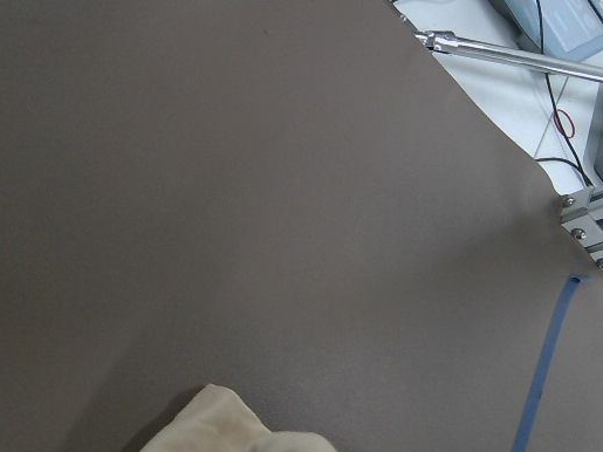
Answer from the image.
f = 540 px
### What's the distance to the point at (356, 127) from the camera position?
~34.5cm

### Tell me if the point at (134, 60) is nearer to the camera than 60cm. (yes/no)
yes

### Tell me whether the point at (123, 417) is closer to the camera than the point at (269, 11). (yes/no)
yes

